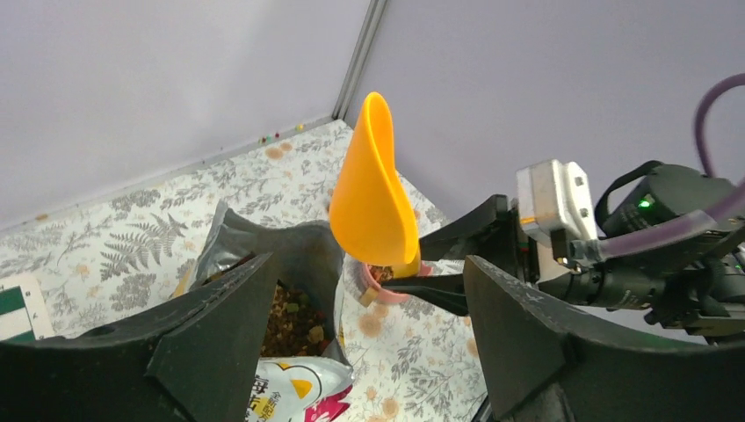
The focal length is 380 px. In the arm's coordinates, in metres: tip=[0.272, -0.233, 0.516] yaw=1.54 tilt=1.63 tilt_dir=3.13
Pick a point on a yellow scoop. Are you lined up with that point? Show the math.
Yellow scoop: pixel (371, 211)
Going straight down, the gripper lands: below the image
Error right in the image ≈ 0.001 m
Error up in the image ≈ 0.030 m
Image right, in the arm's axes = (cos(yaw), sin(yaw)) = (cos(1.54), sin(1.54)) = (0.031, 1.000)
Image up, in the arm's axes = (-sin(yaw), cos(yaw)) = (-1.000, 0.031)
Move = error right × image right + error up × image up = 0.001 × (0.031, 1.000) + 0.030 × (-1.000, 0.031) = (-0.030, 0.002) m
New position = tip + move = (0.272, -0.233) + (-0.030, 0.002) = (0.242, -0.231) m
Distance to move = √((-0.030)² + 0.002²) = 0.030 m
Lined up (within 0.02 m)? 0.030 ≥ 0.02, so no
